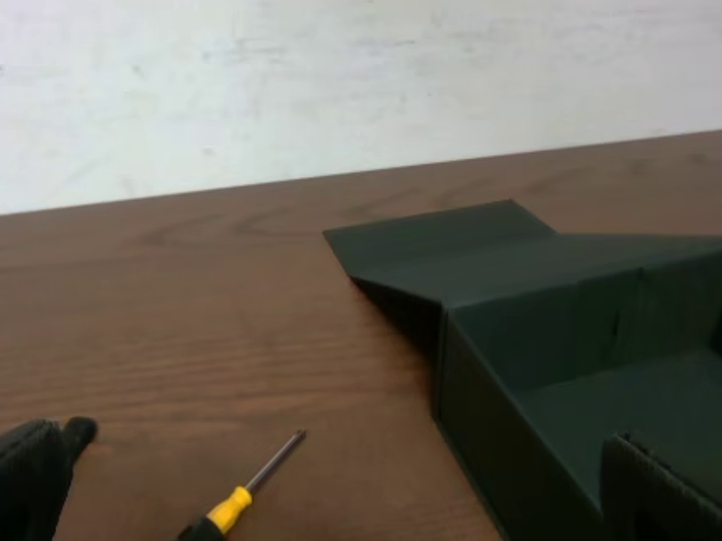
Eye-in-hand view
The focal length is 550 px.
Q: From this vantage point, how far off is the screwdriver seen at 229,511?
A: 263 mm
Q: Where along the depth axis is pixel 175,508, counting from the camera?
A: 275 mm
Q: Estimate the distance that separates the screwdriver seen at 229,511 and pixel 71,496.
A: 89 mm
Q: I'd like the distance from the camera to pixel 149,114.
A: 536 mm
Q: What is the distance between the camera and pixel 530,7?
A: 581 mm
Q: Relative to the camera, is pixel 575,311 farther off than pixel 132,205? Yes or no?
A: No
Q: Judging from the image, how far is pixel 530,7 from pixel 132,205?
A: 467 mm
